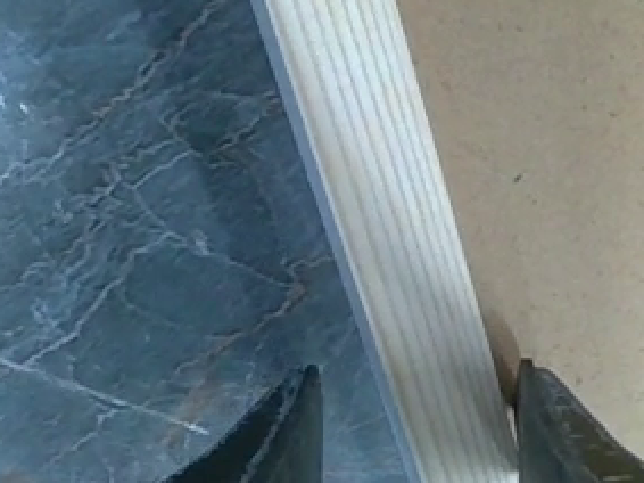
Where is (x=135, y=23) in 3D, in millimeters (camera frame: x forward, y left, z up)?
(135, 24, 29)

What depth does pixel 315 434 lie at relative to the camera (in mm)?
133

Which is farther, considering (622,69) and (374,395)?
(374,395)

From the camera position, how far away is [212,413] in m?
0.156

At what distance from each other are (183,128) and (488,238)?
4.6 cm

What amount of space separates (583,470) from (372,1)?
2.62 inches

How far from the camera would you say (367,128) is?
0.133 m

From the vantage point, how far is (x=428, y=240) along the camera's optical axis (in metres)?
0.140

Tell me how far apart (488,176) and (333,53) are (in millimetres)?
30

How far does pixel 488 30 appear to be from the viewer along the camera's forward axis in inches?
5.28

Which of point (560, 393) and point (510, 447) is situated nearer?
point (560, 393)

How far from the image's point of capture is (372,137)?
0.134 meters

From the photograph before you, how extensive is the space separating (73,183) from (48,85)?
14 mm

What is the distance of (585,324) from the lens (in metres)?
0.153

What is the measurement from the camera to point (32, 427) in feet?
0.498

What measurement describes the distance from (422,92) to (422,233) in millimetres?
20

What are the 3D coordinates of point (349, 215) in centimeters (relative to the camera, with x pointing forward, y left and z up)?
(13.5, -0.4, 0.3)

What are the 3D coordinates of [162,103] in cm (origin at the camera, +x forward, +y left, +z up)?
(13.9, 2.1, 1.9)

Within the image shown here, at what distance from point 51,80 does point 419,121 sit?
0.049 meters

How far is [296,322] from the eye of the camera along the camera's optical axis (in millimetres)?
154

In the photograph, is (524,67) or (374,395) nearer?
(524,67)
